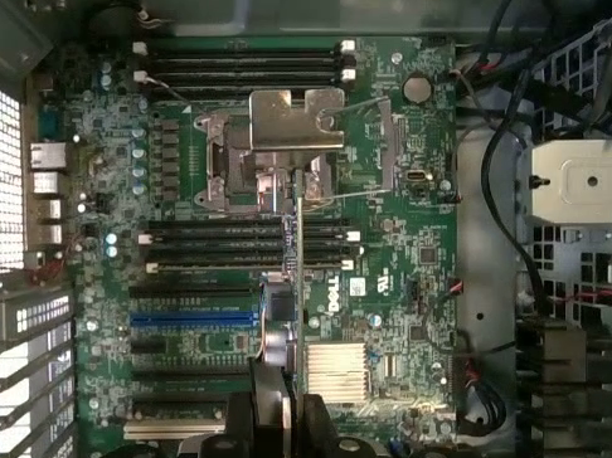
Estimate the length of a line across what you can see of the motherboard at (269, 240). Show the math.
Real size ≈ 28.2 cm
Edge pixels: (71, 250), (455, 232)
Apparent size = sqrt((455 - 71)^2 + (250 - 232)^2) = 384 px
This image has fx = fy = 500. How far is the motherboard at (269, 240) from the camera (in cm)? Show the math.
Distance from the camera = focal length * real size / apparent size = 500 * 28.2 / 384 = 36.7 cm
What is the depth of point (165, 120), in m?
0.358
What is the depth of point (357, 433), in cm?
36.6
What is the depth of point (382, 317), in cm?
36.5
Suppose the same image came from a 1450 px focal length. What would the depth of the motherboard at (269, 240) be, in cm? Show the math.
Distance from the camera = focal length * real size / apparent size = 1450 * 28.2 / 384 = 106.5 cm
